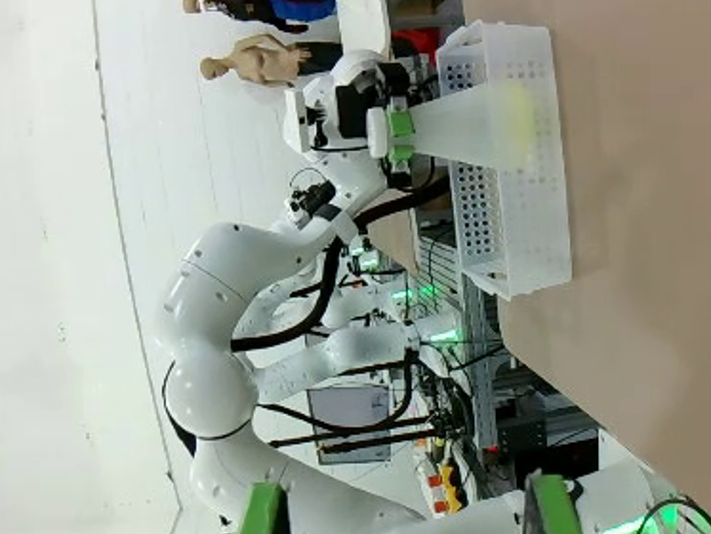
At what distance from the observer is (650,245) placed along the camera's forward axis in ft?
1.73

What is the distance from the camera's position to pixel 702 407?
18.45 inches

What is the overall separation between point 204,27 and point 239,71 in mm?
376

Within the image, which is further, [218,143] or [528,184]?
[218,143]

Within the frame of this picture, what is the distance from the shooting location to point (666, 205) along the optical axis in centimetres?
49.3

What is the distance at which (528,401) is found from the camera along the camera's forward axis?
214.9cm

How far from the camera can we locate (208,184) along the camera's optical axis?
4344 millimetres

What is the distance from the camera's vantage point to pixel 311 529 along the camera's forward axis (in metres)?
0.81

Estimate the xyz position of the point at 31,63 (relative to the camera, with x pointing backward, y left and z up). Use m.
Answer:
(-4.004, 2.078, 1.337)

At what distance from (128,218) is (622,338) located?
4.07m

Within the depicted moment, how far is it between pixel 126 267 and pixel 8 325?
916 mm

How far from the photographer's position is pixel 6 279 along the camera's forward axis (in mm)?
4169

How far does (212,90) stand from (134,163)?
67.2 centimetres

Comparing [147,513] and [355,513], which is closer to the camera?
[355,513]

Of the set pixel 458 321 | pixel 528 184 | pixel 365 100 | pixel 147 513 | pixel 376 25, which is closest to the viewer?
pixel 528 184

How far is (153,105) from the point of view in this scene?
4.20 meters

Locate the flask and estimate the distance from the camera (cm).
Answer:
[500, 117], 67.5 cm

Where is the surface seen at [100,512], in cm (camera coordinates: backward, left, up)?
(-447.6, 183.7, -170.6)
